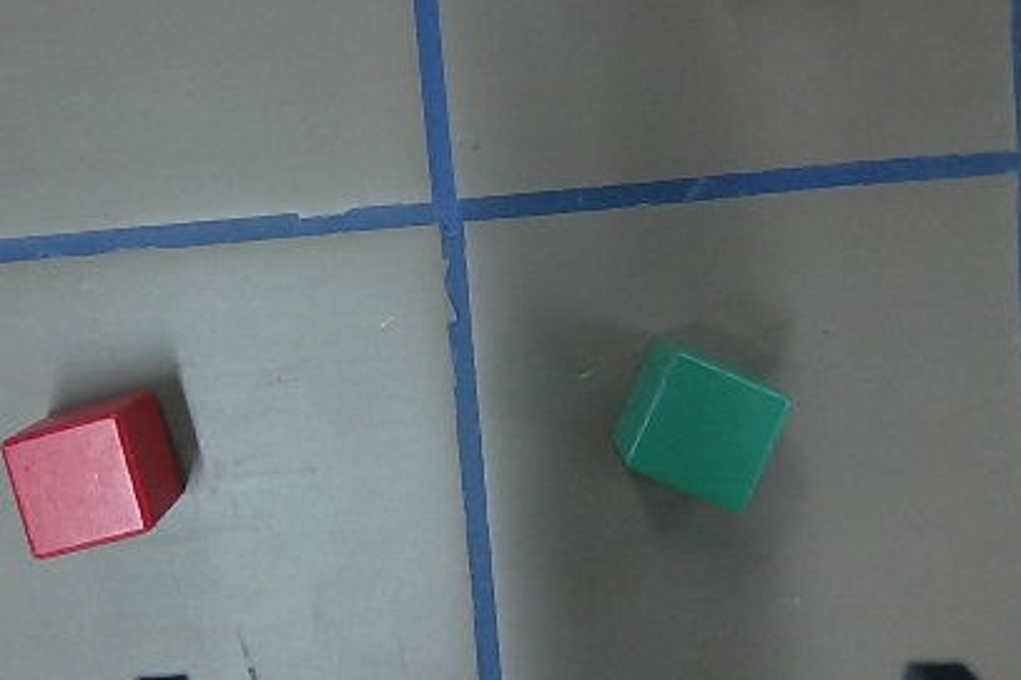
### Looking at the picture, what's the actual width of the red block at (94, 472)? Measure in cm. Answer in a sentence.
My estimate is 6.6 centimeters.

### Checking: how far is the red block at (94, 472) from the green cube at (701, 425)? Measure in cm. Tell me briefly.
Best guess: 23.6 centimeters.

